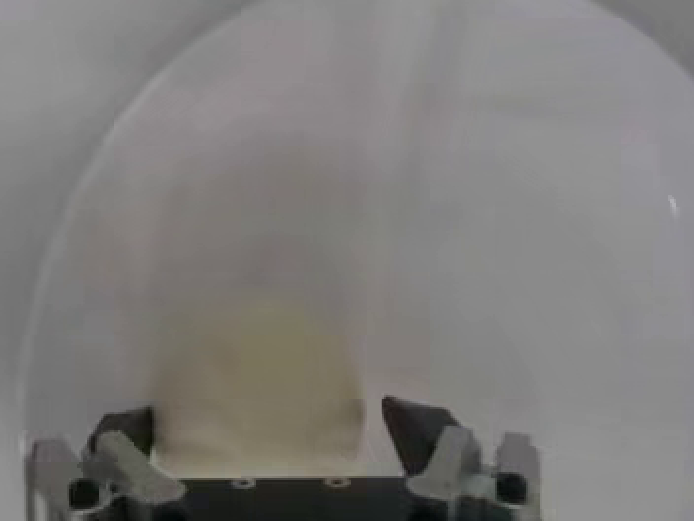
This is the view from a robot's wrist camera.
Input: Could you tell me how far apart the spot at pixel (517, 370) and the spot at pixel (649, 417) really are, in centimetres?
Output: I'd say 6.6 cm.
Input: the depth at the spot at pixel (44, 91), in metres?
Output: Roughly 0.215 m.
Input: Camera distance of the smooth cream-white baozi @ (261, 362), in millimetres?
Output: It's about 239 mm away.
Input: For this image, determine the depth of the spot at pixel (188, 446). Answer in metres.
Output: Its depth is about 0.228 m.
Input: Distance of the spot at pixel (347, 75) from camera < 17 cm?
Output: No
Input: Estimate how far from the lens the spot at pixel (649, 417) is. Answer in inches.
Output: I'd say 11.8 in.
